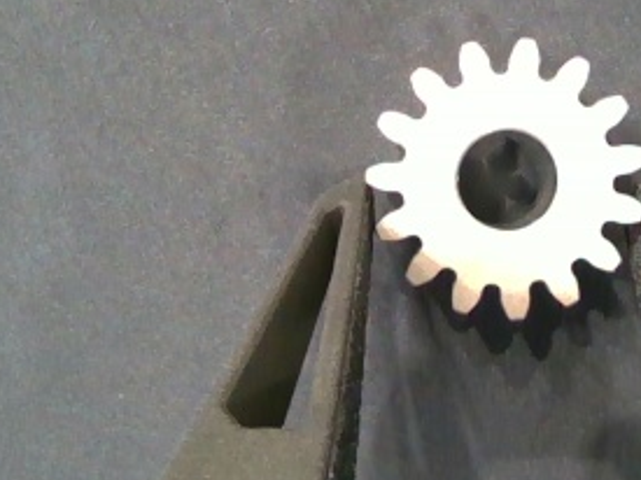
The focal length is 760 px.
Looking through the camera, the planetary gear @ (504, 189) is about 133 mm away.
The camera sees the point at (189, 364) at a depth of 149 mm.
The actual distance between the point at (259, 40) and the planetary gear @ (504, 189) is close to 52 mm.
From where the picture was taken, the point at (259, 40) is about 140 mm away.
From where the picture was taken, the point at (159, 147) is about 145 mm away.
